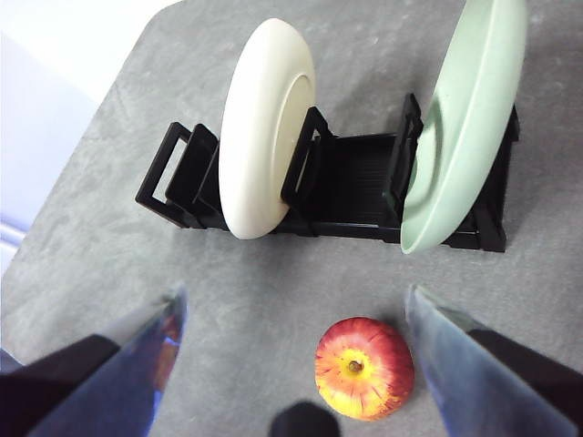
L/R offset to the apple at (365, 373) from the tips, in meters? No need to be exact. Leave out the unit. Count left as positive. -0.05
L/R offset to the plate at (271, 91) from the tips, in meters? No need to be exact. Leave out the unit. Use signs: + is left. +0.02
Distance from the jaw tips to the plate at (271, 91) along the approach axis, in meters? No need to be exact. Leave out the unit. 0.20
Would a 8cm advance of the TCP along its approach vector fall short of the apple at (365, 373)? Yes
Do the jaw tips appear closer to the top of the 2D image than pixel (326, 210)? No
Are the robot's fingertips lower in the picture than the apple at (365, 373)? No
